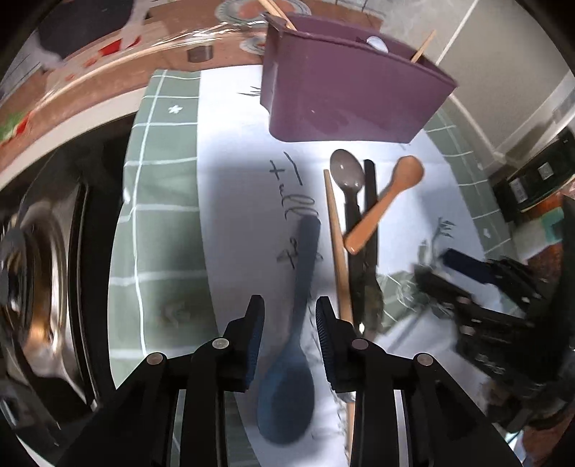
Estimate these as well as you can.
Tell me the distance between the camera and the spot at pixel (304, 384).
12.1 cm from the camera.
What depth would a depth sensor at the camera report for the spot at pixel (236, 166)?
Its depth is about 16.6 cm.
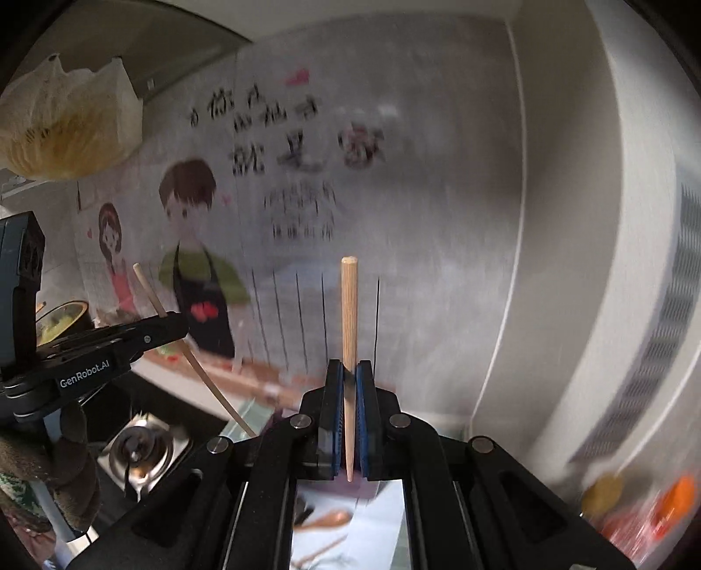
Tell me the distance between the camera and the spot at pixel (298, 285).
40.0 cm from the camera.
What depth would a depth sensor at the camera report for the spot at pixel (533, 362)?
Its depth is about 21.9 cm.
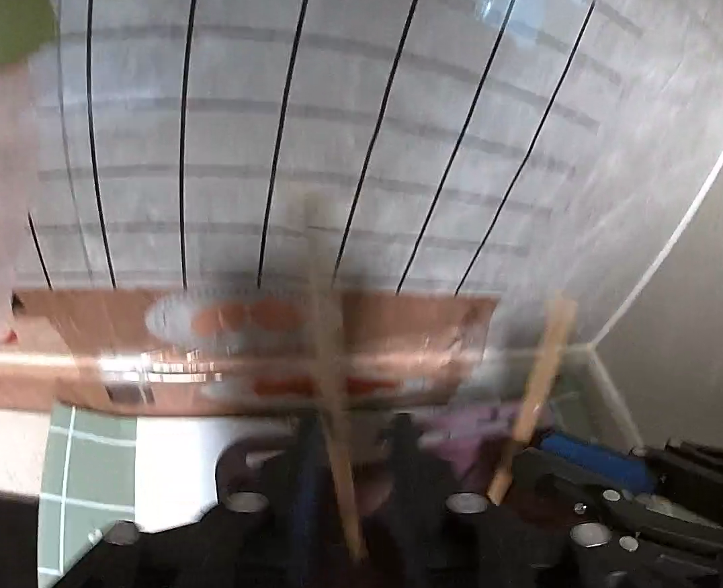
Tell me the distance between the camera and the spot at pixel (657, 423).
27.1 cm from the camera.
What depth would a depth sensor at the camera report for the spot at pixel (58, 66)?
Its depth is about 10.9 cm.
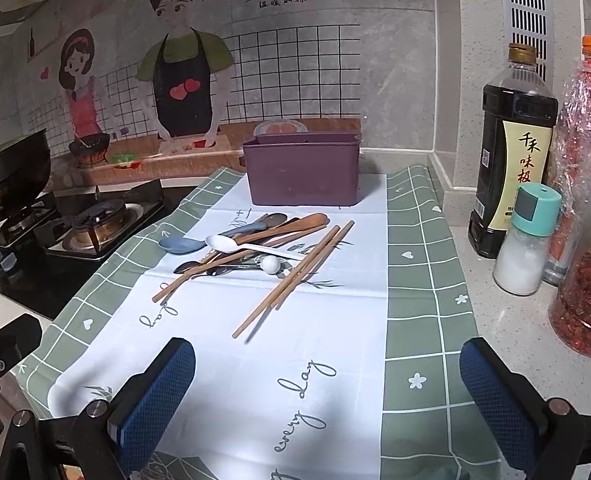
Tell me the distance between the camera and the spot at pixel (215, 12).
51.9 cm from the camera.
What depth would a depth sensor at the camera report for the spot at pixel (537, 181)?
Its depth is about 27.9 cm.
